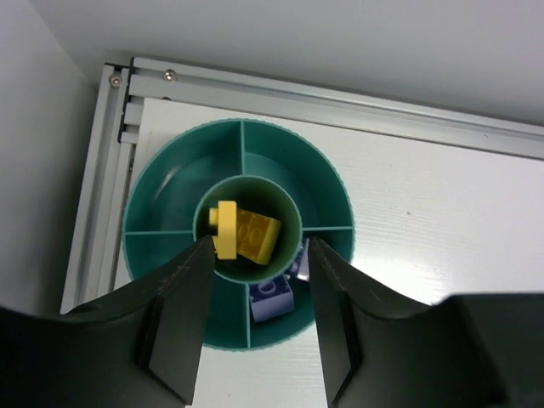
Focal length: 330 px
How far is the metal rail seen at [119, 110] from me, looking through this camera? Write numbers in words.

three hundred thirty-three millimetres

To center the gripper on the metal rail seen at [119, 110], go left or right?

left

